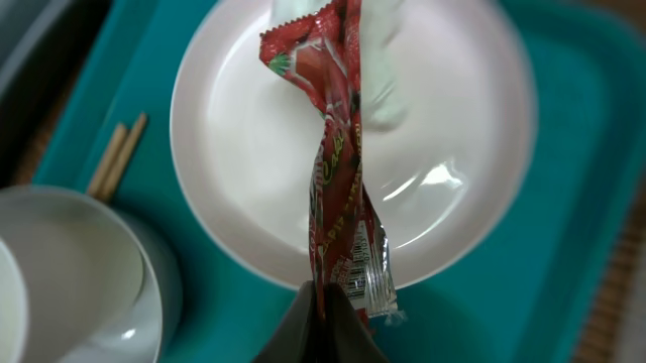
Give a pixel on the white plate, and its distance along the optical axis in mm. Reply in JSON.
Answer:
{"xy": [233, 151], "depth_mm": 190}

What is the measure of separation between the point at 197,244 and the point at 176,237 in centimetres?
1.4

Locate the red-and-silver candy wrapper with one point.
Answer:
(338,192)

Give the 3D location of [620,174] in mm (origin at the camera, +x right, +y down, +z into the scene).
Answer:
(145, -3, 157)

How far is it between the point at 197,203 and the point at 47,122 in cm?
13.3

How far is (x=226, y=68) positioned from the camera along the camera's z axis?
19.2 centimetres

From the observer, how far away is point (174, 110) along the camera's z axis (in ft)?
0.592

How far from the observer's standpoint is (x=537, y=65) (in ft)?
0.593

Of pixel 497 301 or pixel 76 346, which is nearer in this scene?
pixel 76 346

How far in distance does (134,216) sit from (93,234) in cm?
4.9

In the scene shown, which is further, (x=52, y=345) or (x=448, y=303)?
(x=448, y=303)

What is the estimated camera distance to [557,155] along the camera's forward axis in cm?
17.5

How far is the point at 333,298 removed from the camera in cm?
8.0

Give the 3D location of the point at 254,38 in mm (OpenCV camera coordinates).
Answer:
(-38, -83, 191)

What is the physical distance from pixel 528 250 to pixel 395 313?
78mm

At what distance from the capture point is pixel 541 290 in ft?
0.549

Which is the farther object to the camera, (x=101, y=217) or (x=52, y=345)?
(x=101, y=217)

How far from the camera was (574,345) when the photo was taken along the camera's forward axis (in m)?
0.153

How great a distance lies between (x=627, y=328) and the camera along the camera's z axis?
0.532 feet

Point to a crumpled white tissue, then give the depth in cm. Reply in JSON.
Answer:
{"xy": [383, 71], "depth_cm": 18.1}
